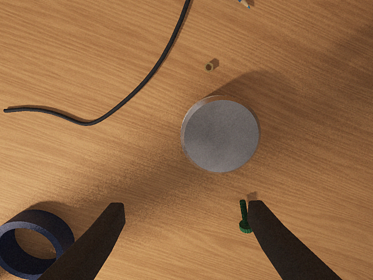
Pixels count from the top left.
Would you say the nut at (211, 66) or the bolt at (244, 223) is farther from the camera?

the bolt

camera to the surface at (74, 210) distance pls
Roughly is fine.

25 cm

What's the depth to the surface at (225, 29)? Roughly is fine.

19 cm

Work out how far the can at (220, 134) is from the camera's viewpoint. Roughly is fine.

19 cm

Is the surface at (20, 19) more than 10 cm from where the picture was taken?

yep

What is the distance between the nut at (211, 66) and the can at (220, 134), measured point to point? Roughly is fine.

8 cm

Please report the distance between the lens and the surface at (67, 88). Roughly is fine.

21 cm

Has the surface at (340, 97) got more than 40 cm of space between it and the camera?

nope

